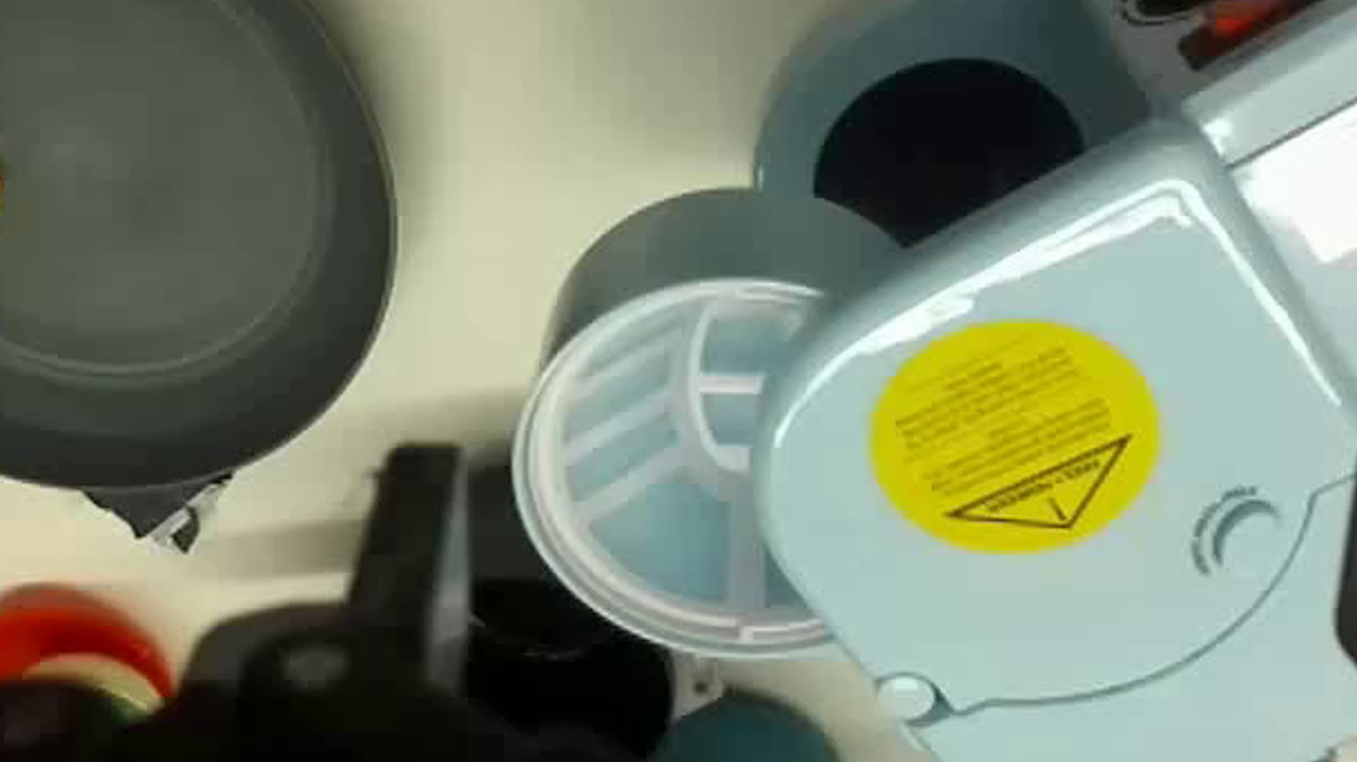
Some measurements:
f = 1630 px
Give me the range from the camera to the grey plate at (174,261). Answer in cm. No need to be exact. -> approx. 64 cm
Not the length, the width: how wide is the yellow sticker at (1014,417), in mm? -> approx. 65 mm
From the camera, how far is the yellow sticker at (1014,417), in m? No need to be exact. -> approx. 0.38 m
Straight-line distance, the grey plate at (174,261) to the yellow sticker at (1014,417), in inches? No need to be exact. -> approx. 14 in
